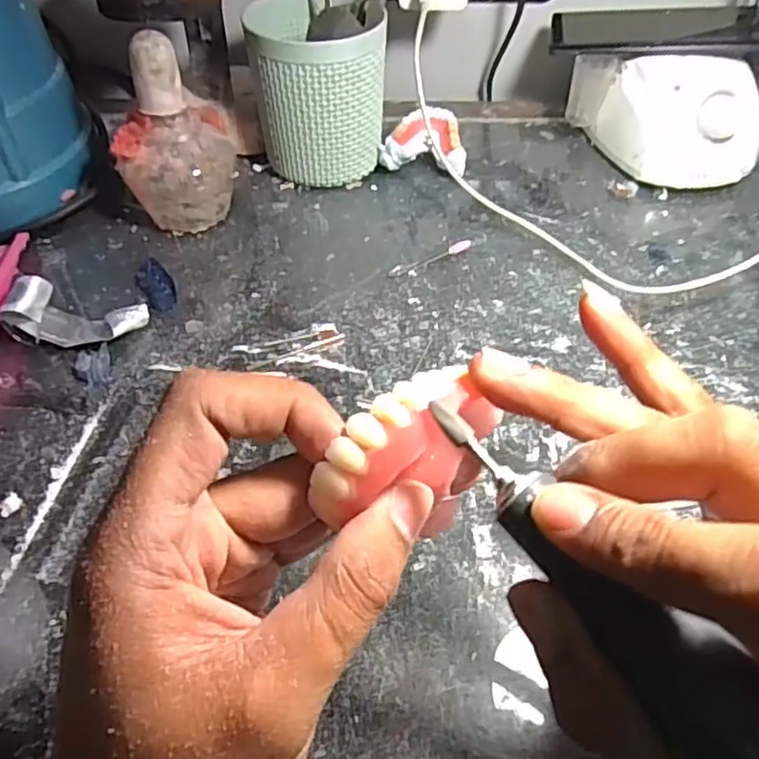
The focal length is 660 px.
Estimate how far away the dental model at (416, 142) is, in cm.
50.6
